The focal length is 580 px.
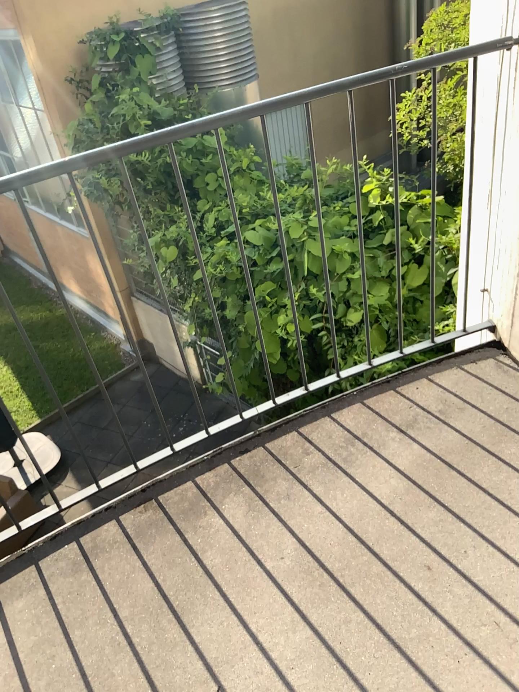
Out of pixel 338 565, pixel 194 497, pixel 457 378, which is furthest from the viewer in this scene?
pixel 457 378

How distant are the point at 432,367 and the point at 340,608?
0.96 metres

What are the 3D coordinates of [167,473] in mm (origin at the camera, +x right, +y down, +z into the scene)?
(-304, 423, 1905)

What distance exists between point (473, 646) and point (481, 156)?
4.93 feet

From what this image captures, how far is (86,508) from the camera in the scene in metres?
1.83

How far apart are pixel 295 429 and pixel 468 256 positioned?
98 centimetres

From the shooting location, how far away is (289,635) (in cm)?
140

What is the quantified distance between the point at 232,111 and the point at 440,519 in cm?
122

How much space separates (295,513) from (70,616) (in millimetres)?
659

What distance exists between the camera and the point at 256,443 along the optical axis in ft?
6.39

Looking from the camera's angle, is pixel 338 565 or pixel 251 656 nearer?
pixel 251 656

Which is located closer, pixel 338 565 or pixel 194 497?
pixel 338 565

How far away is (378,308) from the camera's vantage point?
423 centimetres

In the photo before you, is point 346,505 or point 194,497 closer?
point 346,505

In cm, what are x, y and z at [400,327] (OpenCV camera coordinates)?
(100, -12, 415)

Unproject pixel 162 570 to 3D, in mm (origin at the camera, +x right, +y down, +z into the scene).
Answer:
(-271, 623, 1600)

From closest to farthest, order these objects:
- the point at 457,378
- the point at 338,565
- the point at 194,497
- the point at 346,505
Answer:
the point at 338,565 → the point at 346,505 → the point at 194,497 → the point at 457,378

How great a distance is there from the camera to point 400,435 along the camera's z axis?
1865 mm

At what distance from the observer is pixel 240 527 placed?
1.68 meters

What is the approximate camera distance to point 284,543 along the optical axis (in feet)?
5.30

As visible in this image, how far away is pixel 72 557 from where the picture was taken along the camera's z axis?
5.52 ft

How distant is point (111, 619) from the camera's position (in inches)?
59.3

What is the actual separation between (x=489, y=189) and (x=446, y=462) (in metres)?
0.92
